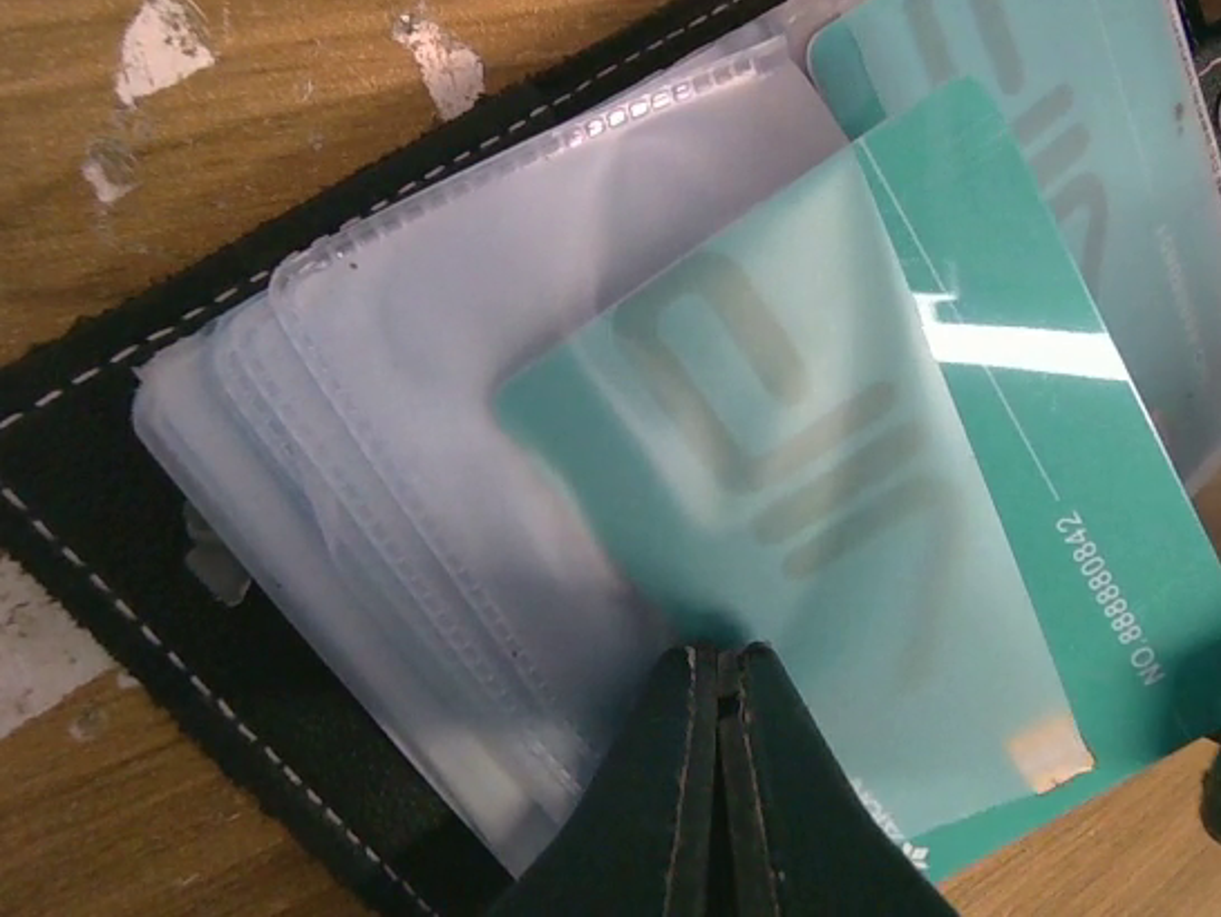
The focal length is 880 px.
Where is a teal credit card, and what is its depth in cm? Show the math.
Pixel: (857, 437)
Endpoints: (701, 638), (1127, 380)
Span in the image = √((1127 − 701)² + (638 − 380)²) = 498 px
True span ≈ 5.3 cm
Depth = focal length × true span ÷ span in the image = 880 × 5.3 ÷ 498 = 9.4 cm
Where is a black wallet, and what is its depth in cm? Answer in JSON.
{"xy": [92, 515], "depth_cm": 7.2}
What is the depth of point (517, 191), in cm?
7.5
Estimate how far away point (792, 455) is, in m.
0.09
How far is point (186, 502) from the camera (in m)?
0.07
